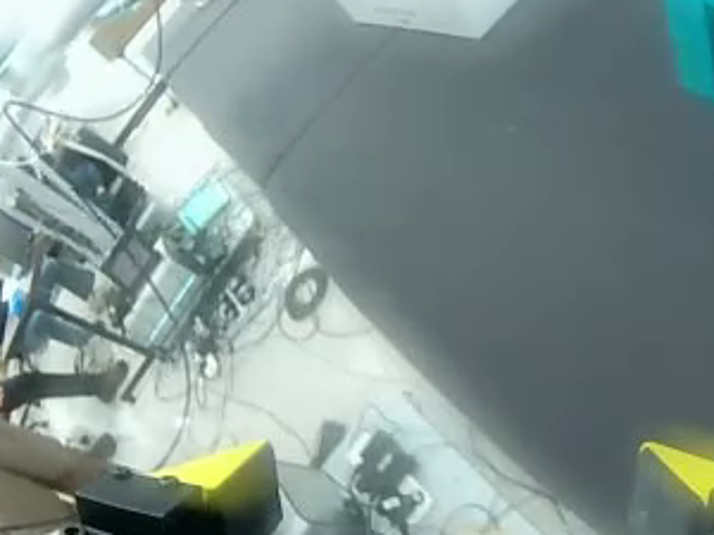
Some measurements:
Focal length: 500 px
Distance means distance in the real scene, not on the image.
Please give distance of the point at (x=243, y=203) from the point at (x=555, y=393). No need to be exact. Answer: 2.07 m.
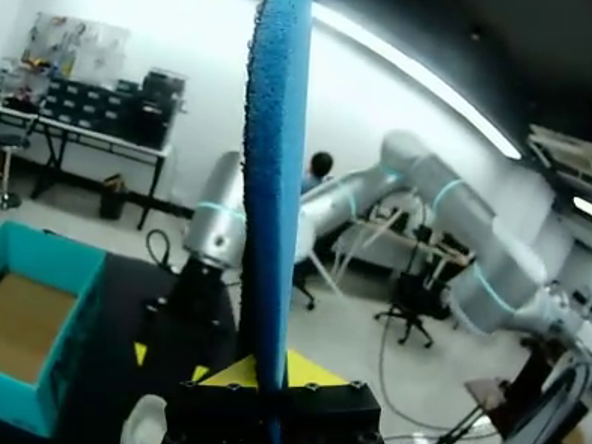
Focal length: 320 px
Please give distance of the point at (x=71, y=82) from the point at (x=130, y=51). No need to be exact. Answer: 0.67 m.
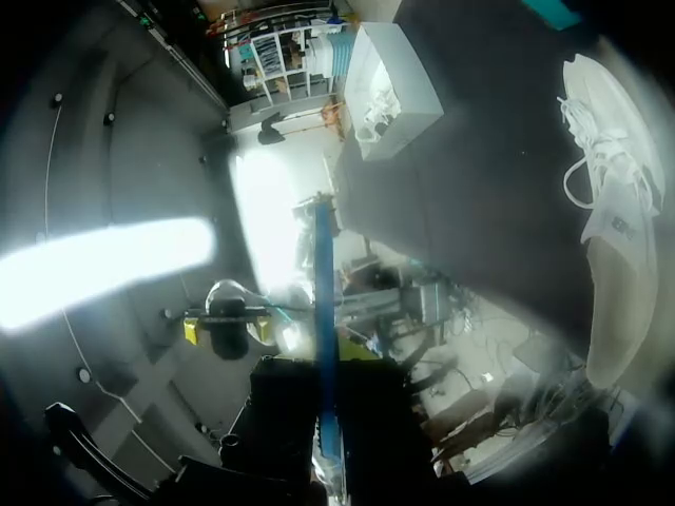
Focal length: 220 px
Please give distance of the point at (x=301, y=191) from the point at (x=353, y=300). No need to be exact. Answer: 2.93 m.
